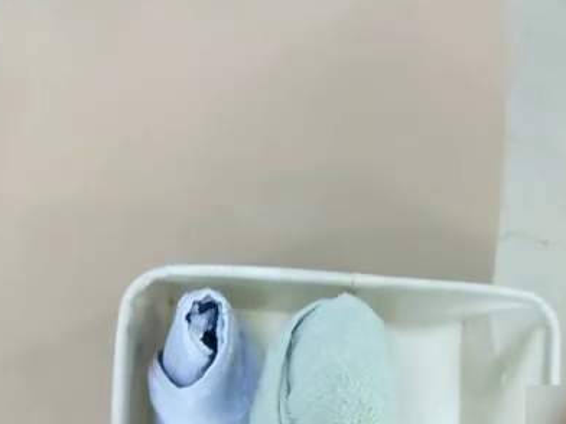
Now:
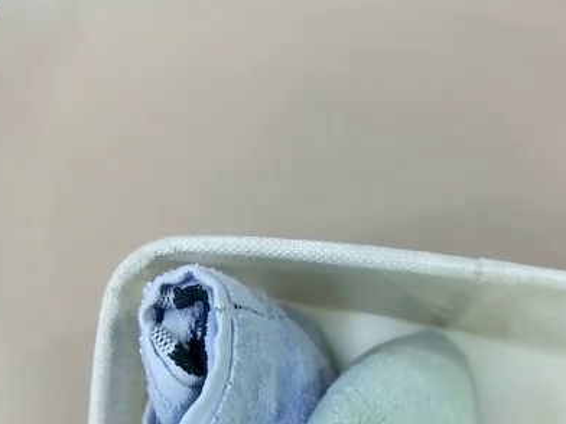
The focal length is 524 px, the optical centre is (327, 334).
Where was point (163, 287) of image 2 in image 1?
[194, 303]
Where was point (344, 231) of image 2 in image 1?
[255, 251]
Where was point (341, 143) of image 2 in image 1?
[250, 186]
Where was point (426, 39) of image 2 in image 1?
[313, 102]
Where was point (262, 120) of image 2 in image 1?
[190, 168]
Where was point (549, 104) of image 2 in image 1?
[404, 150]
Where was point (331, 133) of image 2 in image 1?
[243, 178]
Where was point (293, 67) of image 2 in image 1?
[213, 125]
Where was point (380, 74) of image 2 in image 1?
[278, 131]
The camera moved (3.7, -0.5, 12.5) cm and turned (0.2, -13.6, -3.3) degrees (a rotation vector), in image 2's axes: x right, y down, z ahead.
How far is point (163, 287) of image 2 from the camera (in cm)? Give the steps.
Same point in image 1: (194, 303)
Lens distortion: small
With the camera's turn undone = (194, 303) rotated by (-0.2, 13.6, 3.3) degrees = (323, 302)
Shift in x = 323 − 163 = 160 px
Pixels from centre = 323 − 327 = -4 px
Depth = (focal length × move right − pixels from centre × move ahead) / shift = (524 × 3.7 − (-4) × 12.5) / 160 = (1938.8 − (-50)) / 160 = 1988.8 / 160 = 12.4 cm
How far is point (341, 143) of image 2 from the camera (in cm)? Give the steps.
Same point in image 1: (250, 186)
Lens distortion: too large to triangulate
Depth ≈ 32.5 cm
